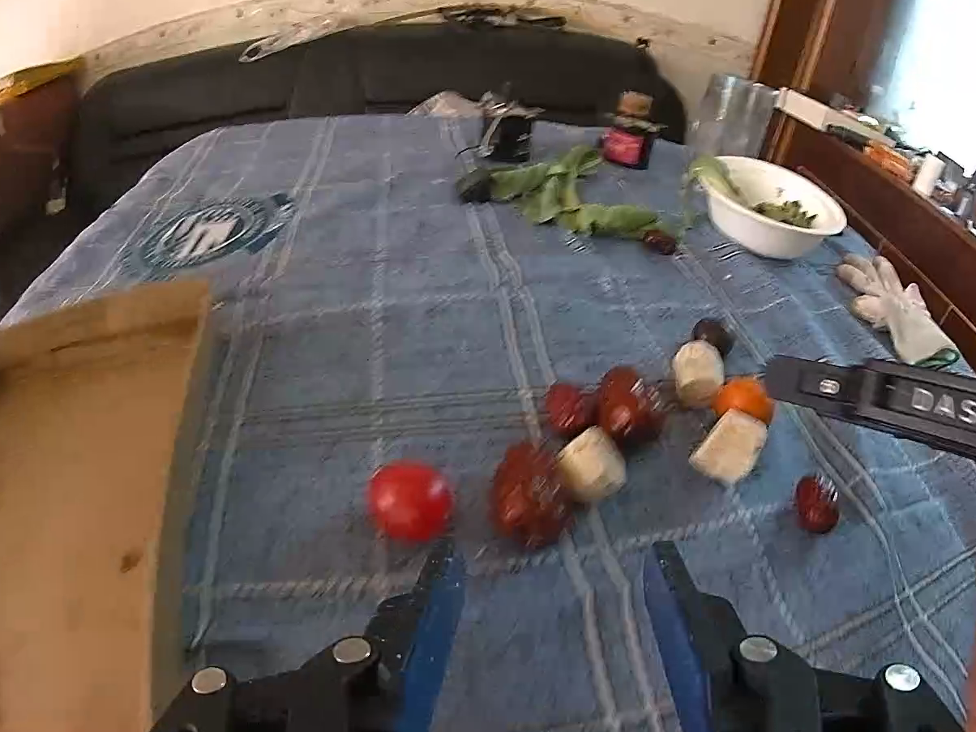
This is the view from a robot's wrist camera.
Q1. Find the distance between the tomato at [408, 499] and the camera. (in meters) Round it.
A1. 0.17m.

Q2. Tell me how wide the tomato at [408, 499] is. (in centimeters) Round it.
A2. 3cm.

